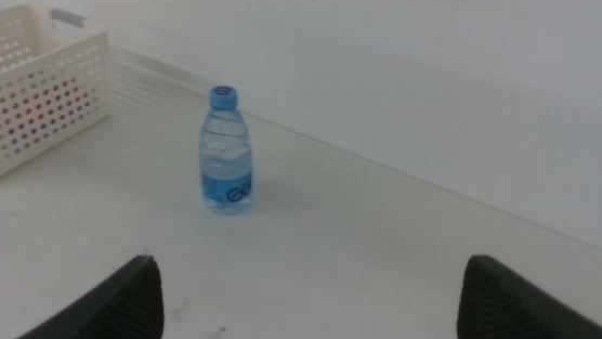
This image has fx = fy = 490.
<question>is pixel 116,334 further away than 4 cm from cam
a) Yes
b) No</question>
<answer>a</answer>
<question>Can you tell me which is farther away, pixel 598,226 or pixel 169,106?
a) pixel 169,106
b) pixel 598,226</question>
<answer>a</answer>
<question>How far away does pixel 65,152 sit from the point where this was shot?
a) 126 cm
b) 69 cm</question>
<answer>b</answer>
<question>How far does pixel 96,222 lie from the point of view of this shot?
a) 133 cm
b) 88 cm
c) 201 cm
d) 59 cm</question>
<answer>d</answer>
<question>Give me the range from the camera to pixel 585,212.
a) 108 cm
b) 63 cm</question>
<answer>b</answer>
